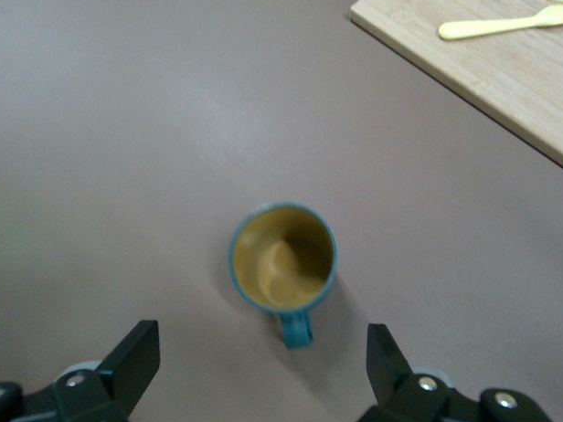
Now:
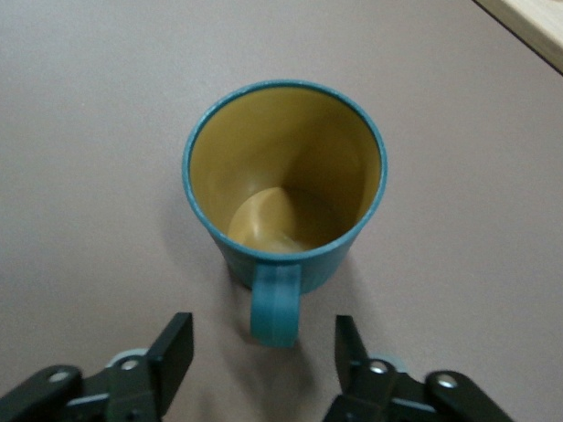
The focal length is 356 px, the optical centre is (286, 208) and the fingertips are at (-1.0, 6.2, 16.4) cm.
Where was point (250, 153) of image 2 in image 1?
[261, 235]
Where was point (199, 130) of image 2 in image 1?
[233, 244]
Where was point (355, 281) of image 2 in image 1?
[343, 289]
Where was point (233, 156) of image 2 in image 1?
[252, 242]
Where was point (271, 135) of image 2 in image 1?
[270, 224]
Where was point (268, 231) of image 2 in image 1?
[283, 272]
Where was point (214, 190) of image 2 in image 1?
[245, 265]
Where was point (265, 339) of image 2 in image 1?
[295, 349]
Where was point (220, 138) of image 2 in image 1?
[243, 241]
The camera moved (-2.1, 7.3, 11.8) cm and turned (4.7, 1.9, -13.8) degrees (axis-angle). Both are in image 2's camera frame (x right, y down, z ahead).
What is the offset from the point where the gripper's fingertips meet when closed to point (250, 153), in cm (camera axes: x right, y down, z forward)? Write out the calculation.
Same point in image 1: (261, 235)
Lens distortion: small
With the camera's turn undone = (261, 235) rotated by (-4.7, -1.9, 13.8) degrees = (240, 256)
Disparity in y = 256 - 153 = 103 px
Pixels from centre = 256 - 208 = 48 px
Depth = (focal length * move down - pixels from centre * move ahead) / disparity = (356 * 7.3 - 48 * 11.8) / 103 = (2598.8 - 566.4) / 103 = 2032.4 / 103 = 19.7 cm
Right of the camera = (x - centre x) * depth / focal length = (250 - 286) * 19.7 / 356 = -2.0 cm
Down from the camera = (y - centre y) * depth / focal length = (153 - 208) * 19.7 / 356 = -3.0 cm
From the fingertips = (right, down, depth) - fingertips = (-2.0, -3.0, 19.7) - (-1.0, 6.2, 16.4) = (-1.0, -9.2, 3.3) cm
Between the fingers? no
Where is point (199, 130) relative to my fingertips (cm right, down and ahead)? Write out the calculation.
Same point in image 1: (233, 244)
Lens distortion: small
With the camera's turn undone = (233, 244) rotated by (-4.7, -1.9, 13.8) degrees = (210, 258)
Disparity in y = 258 - 130 = 128 px
Pixels from centre = 258 - 208 = 50 px
Depth = (focal length * move down - pixels from centre * move ahead) / disparity = (356 * 7.3 - 50 * 11.8) / 128 = (2598.8 - 590) / 128 = 2008.8 / 128 = 15.7 cm
Right of the camera = (x - centre x) * depth / focal length = (199 - 286) * 15.7 / 356 = -3.8 cm
Down from the camera = (y - centre y) * depth / focal length = (130 - 208) * 15.7 / 356 = -3.4 cm
From the fingertips = (right, down, depth) - fingertips = (-3.8, -3.4, 15.7) - (-1.0, 6.2, 16.4) = (-2.8, -9.6, -0.7) cm
Between the fingers? no
